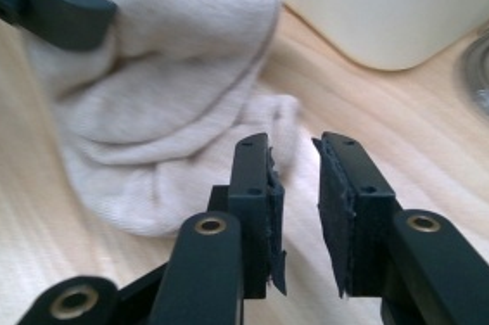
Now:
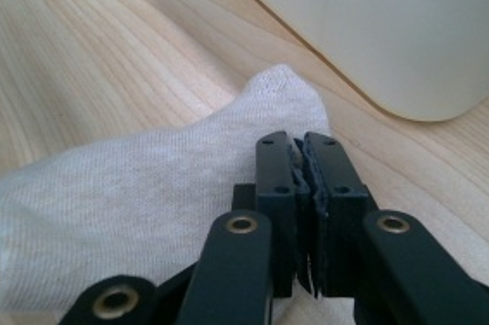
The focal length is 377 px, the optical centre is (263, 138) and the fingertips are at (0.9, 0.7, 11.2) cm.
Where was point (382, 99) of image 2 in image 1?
[352, 51]
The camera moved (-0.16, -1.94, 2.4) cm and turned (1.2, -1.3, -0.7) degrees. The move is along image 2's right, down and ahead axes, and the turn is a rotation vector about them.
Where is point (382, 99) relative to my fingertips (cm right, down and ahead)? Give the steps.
In image 1: (352, 51)
Lens distortion: small
Corrected for the turn = (352, 51) rotated by (-1.2, 1.3, 0.7) degrees = (362, 60)
Disparity in y = 60 − 99 = -39 px
Pixels from centre = 60 − 138 = -78 px
Depth = (focal length × move down − pixels from centre × move ahead) / disparity = (377 × (-1.94) − (-78) × 2.4) / (-39) = (-731.38 − (-187.2)) / (-39) = -544.18 / (-39) = 14.0 cm
Right of the camera = (x − centre x) × depth / focal length = (382 − 263) × 14.0 / 377 = 4.4 cm
Down from the camera = (y − centre y) × depth / focal length = (99 − 138) × 14.0 / 377 = -1.4 cm
From the fingertips = (right, down, depth) − fingertips = (4.4, -1.4, 14.0) − (0.9, 0.7, 11.2) = (3.5, -2.1, 2.8) cm
Between the fingers? no
